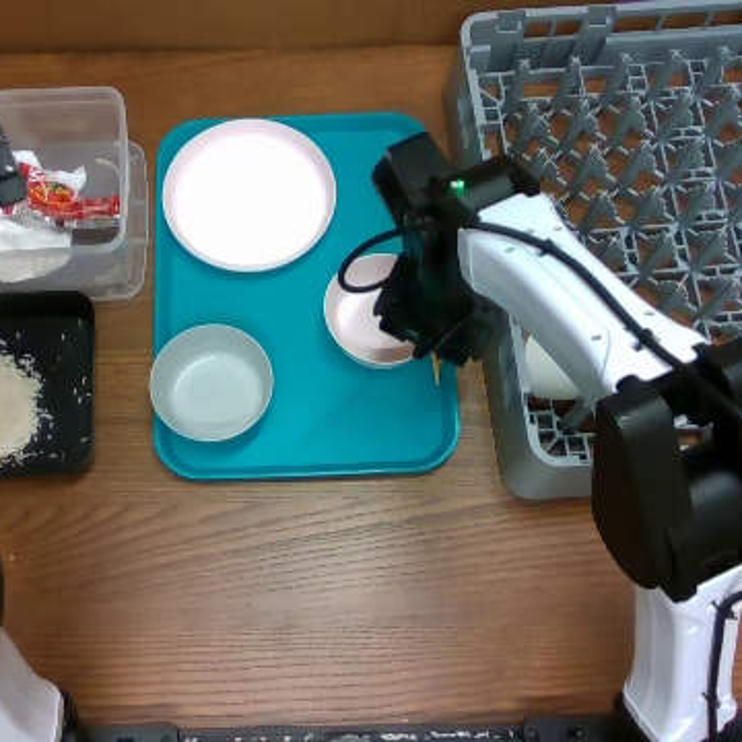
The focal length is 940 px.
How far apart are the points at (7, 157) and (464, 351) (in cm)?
39.7
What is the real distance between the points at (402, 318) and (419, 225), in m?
0.170
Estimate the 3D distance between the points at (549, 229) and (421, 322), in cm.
21.3
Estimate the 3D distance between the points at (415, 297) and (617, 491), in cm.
30.1
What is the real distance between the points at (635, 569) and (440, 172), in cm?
33.0
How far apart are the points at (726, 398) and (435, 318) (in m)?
0.284
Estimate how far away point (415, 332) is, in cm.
80.6
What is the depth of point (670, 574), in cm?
51.1
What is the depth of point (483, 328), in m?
0.803
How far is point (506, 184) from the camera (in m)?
0.632
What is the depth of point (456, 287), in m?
0.715
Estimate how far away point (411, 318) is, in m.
0.807
